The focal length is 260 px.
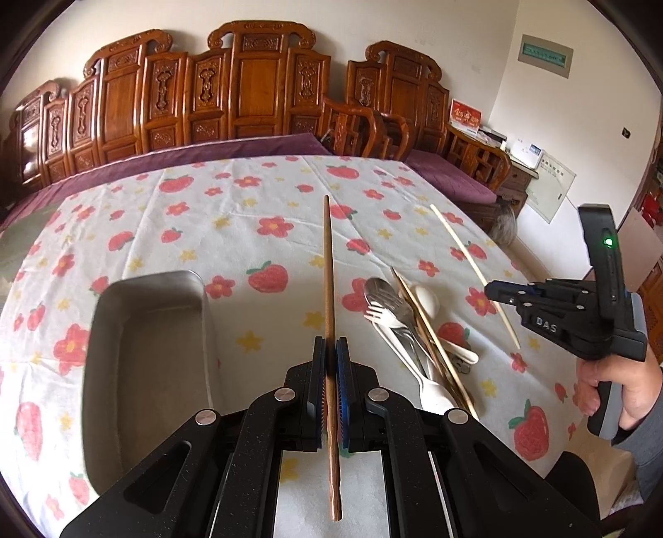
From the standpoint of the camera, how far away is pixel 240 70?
0.82m

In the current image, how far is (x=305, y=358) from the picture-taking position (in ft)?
0.79

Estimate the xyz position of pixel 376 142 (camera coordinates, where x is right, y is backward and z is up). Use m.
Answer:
(0.146, -0.720, 0.447)

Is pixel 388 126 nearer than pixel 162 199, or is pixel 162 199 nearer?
pixel 162 199

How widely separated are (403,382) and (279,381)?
0.12 metres

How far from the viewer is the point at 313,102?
103.0 centimetres

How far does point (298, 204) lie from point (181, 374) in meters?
0.33

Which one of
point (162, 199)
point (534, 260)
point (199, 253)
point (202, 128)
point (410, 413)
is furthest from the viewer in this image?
point (534, 260)

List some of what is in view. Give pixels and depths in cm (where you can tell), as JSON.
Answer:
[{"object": "metal tray", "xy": [145, 356], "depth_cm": 19.9}, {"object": "dark brown chopstick", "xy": [328, 269]}, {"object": "tablecloth", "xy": [232, 231], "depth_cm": 35.3}]

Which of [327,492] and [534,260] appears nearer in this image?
[327,492]

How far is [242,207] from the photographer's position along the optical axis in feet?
1.32

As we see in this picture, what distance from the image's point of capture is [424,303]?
280 millimetres

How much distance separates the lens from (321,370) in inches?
3.75

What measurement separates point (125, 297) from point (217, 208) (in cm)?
23.5

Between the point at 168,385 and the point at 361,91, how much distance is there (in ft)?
4.72

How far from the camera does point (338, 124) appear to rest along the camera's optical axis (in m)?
0.92

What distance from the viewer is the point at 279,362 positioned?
0.23m

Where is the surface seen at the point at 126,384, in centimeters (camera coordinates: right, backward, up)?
(-19.9, -17.3, -10.0)
